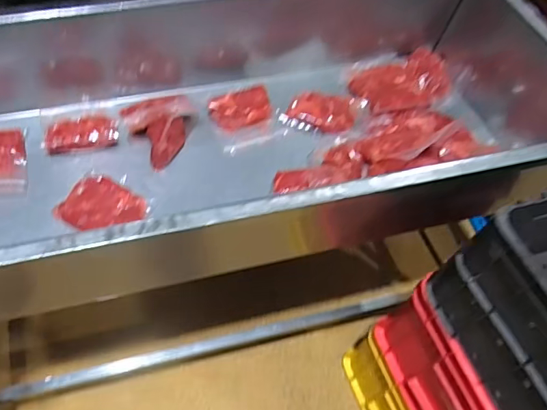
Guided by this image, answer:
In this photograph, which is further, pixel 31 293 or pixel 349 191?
pixel 31 293

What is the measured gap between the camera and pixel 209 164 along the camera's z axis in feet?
3.181

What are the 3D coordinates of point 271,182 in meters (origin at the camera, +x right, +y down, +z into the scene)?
(-0.008, -0.047, 0.973)

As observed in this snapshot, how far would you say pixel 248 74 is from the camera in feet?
3.961

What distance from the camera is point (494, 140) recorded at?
113.8 cm

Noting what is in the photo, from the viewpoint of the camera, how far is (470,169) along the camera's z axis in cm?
77.0

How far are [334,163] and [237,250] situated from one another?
52.6 centimetres

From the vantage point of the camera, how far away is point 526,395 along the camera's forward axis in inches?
29.22

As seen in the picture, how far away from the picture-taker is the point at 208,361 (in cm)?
121.3

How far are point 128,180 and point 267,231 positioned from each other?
0.594 metres

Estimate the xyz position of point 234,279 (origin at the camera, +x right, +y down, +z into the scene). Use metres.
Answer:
(-0.122, 0.224, 1.420)

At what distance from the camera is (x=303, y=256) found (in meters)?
1.425

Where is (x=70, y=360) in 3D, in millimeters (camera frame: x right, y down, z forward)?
(-560, 430, 1233)

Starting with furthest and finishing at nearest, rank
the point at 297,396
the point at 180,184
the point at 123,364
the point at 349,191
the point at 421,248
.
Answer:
the point at 421,248 > the point at 297,396 > the point at 123,364 > the point at 180,184 > the point at 349,191

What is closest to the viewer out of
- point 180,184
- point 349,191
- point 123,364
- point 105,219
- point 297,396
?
point 349,191

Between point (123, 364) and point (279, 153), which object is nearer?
point (279, 153)

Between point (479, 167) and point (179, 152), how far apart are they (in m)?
0.545

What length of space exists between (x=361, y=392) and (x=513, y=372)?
1.866 feet

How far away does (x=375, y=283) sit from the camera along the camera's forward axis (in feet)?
4.918

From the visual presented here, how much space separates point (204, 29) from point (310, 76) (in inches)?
11.96

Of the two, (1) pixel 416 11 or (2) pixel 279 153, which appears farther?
(1) pixel 416 11

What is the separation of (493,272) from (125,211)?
605 millimetres

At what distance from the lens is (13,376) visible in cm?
114.4
